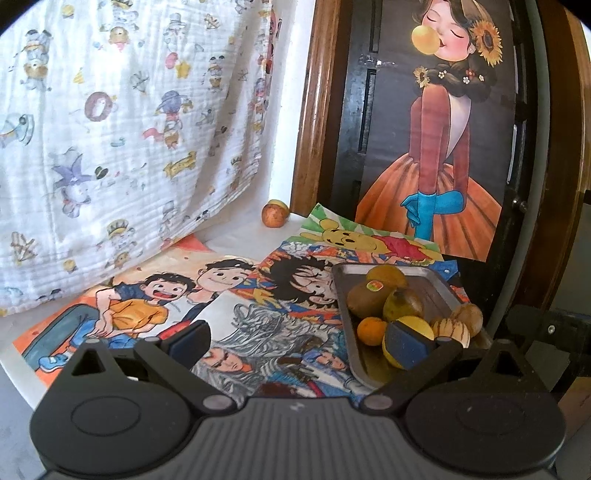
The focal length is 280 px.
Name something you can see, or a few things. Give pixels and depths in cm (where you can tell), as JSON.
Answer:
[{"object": "printed white cloth", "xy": [122, 140], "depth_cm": 25.1}, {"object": "cartoon drawings", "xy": [259, 318], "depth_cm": 31.3}, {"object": "orange dress", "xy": [440, 148], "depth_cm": 83.2}, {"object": "sticker", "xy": [374, 285], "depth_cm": 33.5}, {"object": "lemon", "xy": [418, 324]}]

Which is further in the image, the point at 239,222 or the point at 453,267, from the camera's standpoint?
the point at 239,222

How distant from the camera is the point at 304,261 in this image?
1.647ft

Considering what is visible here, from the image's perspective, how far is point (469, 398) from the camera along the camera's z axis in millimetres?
52

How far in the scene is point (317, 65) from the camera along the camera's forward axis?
2.052ft

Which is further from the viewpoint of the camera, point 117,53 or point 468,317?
point 468,317

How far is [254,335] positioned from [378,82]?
919mm

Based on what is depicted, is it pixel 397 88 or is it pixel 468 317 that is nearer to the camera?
pixel 468 317

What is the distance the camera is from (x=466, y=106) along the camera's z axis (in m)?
0.755

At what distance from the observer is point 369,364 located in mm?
261

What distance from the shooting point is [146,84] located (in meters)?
0.250

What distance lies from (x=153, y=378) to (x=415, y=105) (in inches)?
40.53

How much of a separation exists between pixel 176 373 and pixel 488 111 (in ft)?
3.823

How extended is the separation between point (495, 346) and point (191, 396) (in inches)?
3.88

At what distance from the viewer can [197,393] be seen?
0.200 feet

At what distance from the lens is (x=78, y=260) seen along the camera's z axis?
23.1 cm

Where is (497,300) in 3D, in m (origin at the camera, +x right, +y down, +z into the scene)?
(0.890, 0.200, 0.976)

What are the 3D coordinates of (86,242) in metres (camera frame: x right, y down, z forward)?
(-0.234, -0.015, 0.236)
